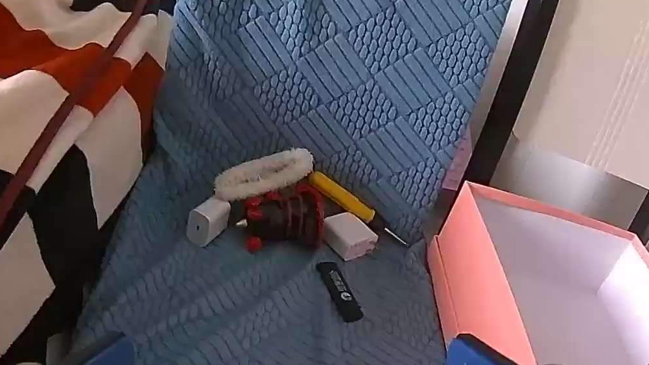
Query: Does the pink box @ (546, 284) need moving right or left to be centred horizontally in the frame?
Result: left
Query: Seen in the photo, is the pink box @ (546, 284) positioned left or right of the screwdriver @ (316, 179)?
Result: right
Query: Is the white charger block @ (349, 235) less wide than 9 centimetres? Reply YES or NO.
Result: YES
Query: Going by the photo, to move the pink box @ (546, 284) to where the red-and-black toy @ (277, 217) is, would you go right or left?
Result: left
Query: From the camera's view, to reach the white charger block @ (349, 235), which way must the pink box @ (546, 284) travel horizontally?
Result: left
Query: Quick one: in the image, is the screwdriver @ (316, 179) down or up from the pink box @ (546, 284)?
Result: up
Query: On screen, is the pink box @ (546, 284) positioned down or up compared with the red-and-black toy @ (277, 217)?
Result: down
Query: with the white charger block @ (349, 235) as reference, is the screwdriver @ (316, 179) up or down in the image
Result: up
